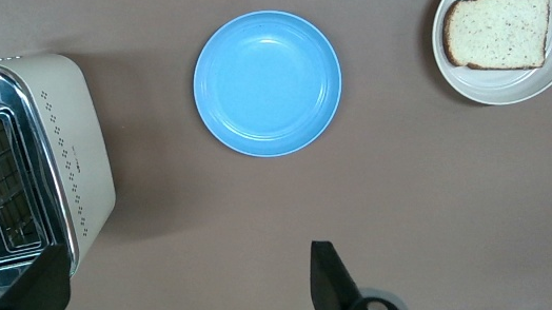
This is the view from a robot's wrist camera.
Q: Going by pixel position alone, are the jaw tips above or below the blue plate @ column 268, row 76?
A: below
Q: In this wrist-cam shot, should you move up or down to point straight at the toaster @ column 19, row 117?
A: up
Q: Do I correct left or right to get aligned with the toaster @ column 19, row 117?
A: left
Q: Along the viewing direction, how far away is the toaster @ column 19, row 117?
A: approx. 39.7 cm
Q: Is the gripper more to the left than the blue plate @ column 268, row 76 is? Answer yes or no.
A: yes
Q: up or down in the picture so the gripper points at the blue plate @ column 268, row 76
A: up
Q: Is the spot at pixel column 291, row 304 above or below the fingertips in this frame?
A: below
